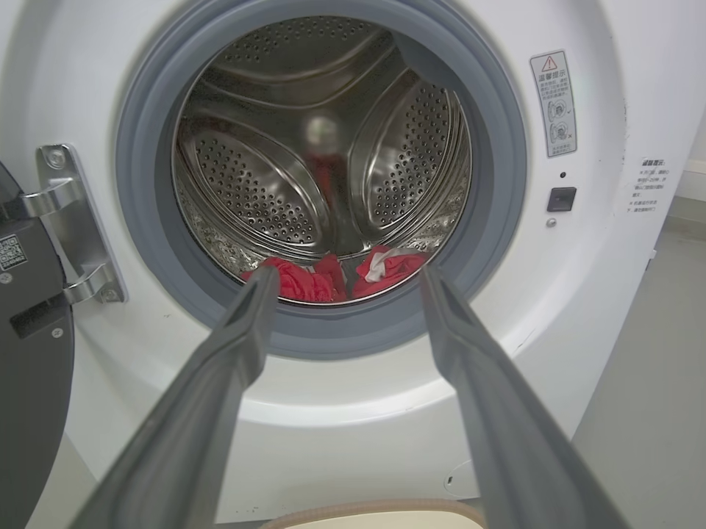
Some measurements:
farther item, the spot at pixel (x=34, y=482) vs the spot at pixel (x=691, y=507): the spot at pixel (x=691, y=507)
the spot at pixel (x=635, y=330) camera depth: 84.6 cm
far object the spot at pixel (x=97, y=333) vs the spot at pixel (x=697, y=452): the spot at pixel (x=697, y=452)
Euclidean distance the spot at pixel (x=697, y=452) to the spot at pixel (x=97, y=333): 89.5 cm
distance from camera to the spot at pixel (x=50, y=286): 26.3 cm
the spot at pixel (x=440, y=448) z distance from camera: 45.4 cm
